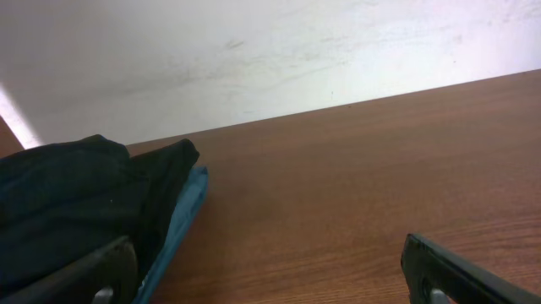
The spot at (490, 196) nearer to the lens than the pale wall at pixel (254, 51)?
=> Yes
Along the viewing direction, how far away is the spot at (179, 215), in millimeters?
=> Roughly 342 mm from the viewpoint.
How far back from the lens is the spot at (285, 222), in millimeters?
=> About 342 mm.
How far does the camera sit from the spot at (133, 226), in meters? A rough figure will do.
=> Around 0.23 m.
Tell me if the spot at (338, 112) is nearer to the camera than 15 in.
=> No
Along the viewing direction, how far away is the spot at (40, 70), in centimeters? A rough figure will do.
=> Close to 57 cm.
